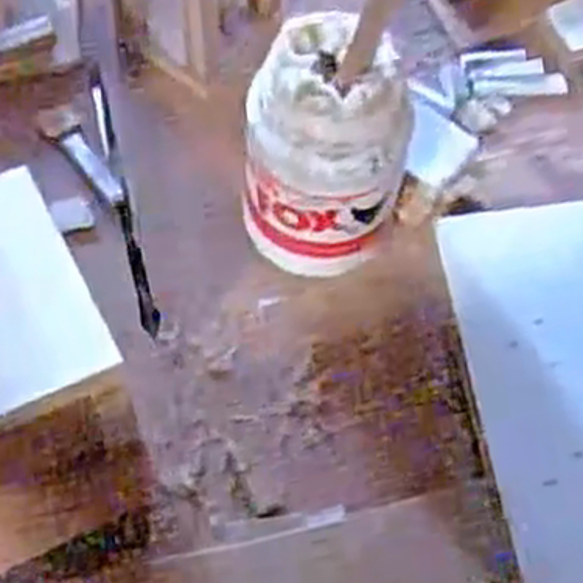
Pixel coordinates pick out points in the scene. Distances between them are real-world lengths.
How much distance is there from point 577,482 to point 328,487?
0.375ft

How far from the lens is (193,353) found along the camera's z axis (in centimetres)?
61.1

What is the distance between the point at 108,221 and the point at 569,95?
0.897 ft

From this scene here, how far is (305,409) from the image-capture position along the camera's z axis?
59.4 centimetres

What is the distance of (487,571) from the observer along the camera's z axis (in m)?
0.54

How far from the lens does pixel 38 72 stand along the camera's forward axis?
0.67 metres

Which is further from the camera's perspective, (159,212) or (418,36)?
(418,36)

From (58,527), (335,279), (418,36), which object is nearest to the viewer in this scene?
(58,527)

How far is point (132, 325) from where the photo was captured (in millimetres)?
615

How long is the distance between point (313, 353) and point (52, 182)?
166mm

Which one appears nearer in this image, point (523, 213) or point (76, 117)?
point (523, 213)

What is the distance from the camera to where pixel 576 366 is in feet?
1.87

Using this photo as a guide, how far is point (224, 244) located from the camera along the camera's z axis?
0.64 m

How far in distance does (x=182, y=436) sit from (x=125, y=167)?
159mm

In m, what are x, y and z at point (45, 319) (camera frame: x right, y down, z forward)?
(-0.105, 0.012, 0.512)

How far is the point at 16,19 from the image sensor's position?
2.230ft

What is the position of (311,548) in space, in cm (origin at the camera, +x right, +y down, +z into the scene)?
(0.9, 11.7, 55.6)

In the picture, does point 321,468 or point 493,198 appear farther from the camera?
point 493,198

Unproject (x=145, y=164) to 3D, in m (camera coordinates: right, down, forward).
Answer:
(-0.080, -0.070, 0.658)

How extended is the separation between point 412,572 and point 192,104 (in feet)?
0.95

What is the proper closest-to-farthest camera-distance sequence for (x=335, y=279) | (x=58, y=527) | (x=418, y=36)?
1. (x=58, y=527)
2. (x=335, y=279)
3. (x=418, y=36)

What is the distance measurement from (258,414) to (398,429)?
0.07 metres

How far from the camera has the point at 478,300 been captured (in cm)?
58.6
